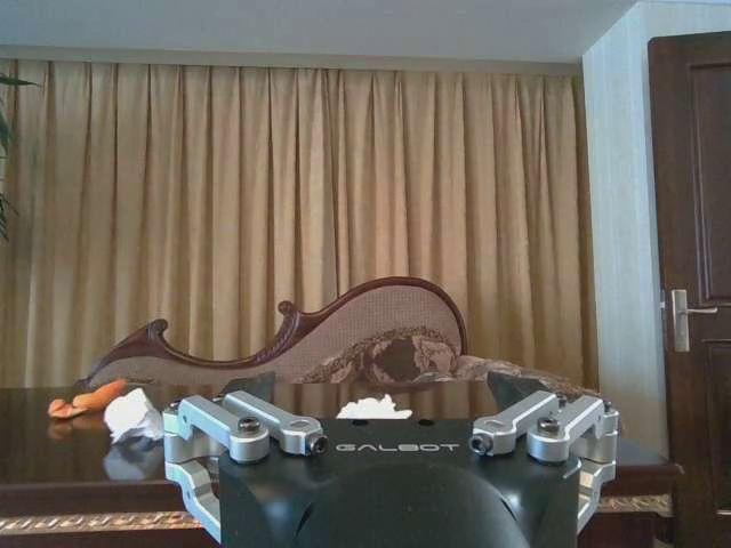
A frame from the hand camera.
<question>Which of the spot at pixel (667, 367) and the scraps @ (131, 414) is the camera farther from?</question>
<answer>The spot at pixel (667, 367) is further.</answer>
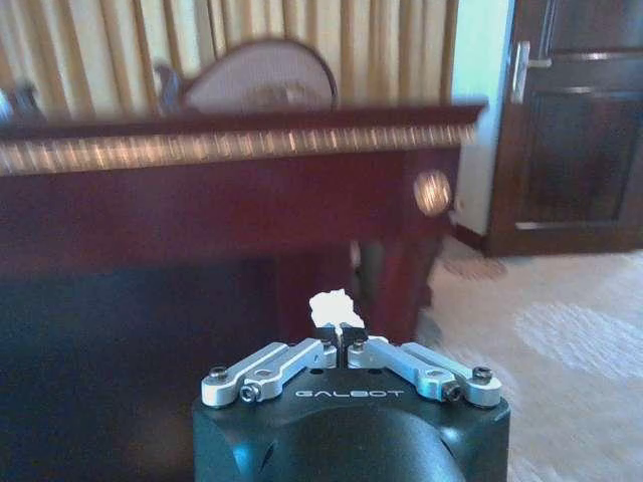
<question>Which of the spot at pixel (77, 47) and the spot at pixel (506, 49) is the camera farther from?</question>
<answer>The spot at pixel (77, 47) is further.</answer>
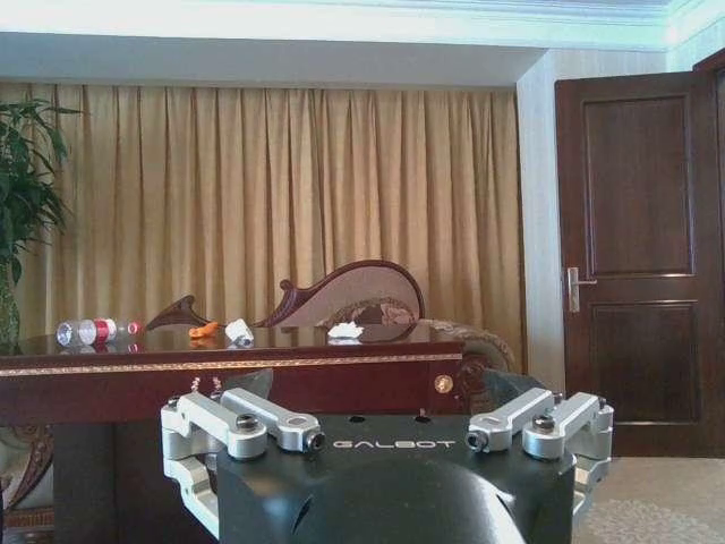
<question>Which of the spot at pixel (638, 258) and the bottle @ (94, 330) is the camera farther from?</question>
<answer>The spot at pixel (638, 258) is further.</answer>
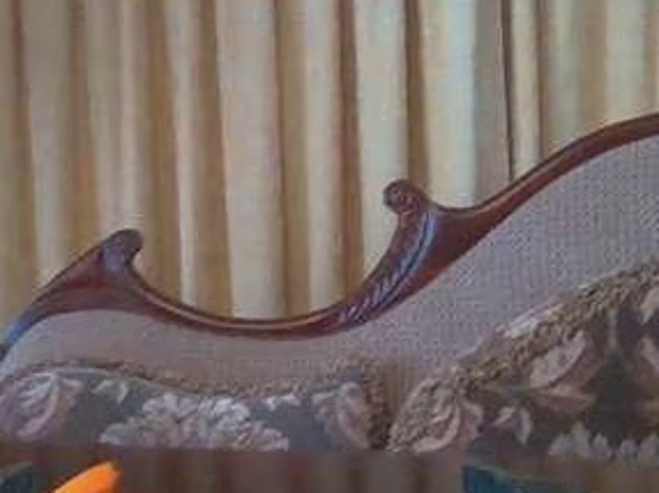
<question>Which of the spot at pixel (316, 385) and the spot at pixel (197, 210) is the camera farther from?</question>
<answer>The spot at pixel (197, 210) is further.</answer>
